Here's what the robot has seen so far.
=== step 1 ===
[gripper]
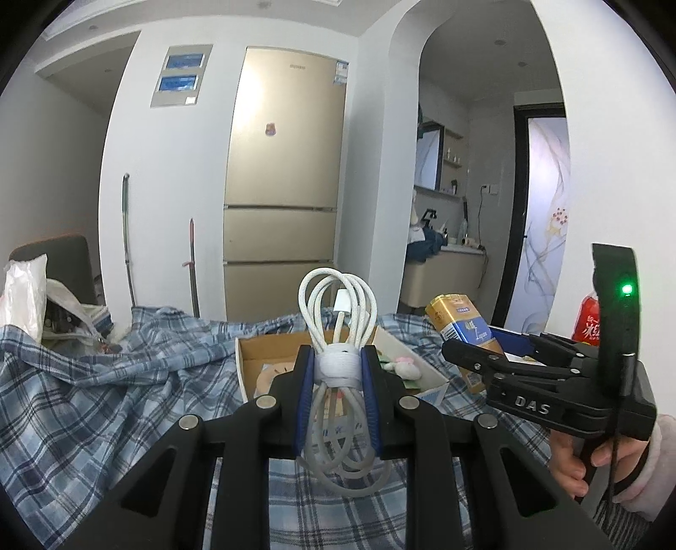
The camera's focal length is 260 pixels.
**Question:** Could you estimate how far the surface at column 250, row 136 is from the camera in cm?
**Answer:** 94.1

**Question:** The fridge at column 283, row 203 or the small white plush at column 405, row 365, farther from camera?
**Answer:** fridge

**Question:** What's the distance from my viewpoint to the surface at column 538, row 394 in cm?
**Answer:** 9.8

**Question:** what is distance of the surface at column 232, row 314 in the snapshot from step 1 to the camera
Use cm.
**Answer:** 114.5

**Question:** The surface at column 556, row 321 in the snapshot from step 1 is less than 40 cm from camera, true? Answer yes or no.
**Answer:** No.

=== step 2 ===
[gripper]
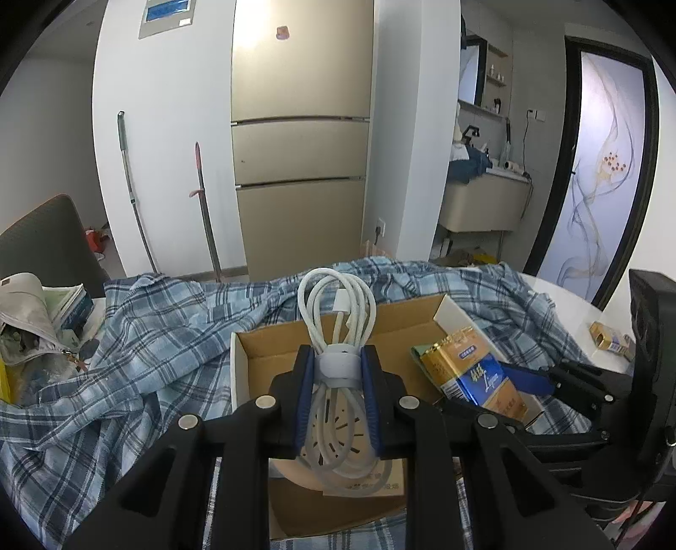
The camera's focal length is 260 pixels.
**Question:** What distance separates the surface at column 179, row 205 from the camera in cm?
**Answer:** 124.7

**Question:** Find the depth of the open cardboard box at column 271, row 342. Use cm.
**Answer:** 24.4

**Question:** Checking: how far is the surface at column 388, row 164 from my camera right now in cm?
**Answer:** 129.1

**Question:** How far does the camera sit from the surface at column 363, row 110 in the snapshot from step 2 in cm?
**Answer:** 82.6

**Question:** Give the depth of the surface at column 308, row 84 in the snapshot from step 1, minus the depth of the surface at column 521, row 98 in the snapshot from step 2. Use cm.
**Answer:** -29.3

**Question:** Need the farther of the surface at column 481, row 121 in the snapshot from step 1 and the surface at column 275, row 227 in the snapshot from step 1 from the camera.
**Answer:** surface at column 481, row 121 in the snapshot from step 1

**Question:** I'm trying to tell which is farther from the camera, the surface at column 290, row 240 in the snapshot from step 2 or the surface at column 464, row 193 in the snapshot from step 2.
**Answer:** surface at column 464, row 193 in the snapshot from step 2

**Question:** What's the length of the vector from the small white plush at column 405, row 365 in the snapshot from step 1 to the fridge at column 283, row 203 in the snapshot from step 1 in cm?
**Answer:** 95.7

